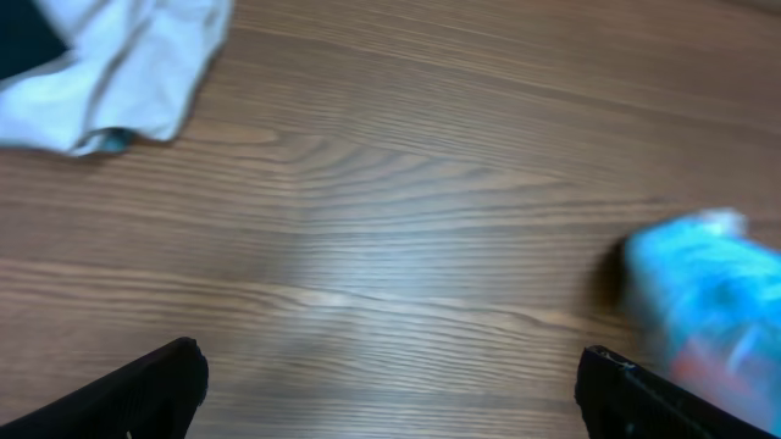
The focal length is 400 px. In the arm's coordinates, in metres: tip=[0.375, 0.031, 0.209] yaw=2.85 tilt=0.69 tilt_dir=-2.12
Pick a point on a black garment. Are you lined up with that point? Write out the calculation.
Black garment: pixel (31, 43)
Spot straight below the gripper: (330, 322)
Gap right in the picture: about -0.166 m
Gap up in the picture: about 0.144 m
Picture right, in the arm's axes = (cos(yaw), sin(yaw)) = (cos(2.85), sin(2.85)) = (-0.958, 0.287)
Picture up, in the arm's axes = (-sin(yaw), cos(yaw)) = (-0.287, -0.958)
Move = gap right * picture right + gap up * picture up = -0.166 * (-0.958, 0.287) + 0.144 * (-0.287, -0.958) = (0.118, -0.186) m
Target = tip + move = (0.375, 0.031) + (0.118, -0.186) = (0.493, -0.155) m
Length of the move = sqrt(0.118^2 + (-0.186)^2) = 0.220 m
Lined up (within 0.02 m)? 0.220 >= 0.02, so no
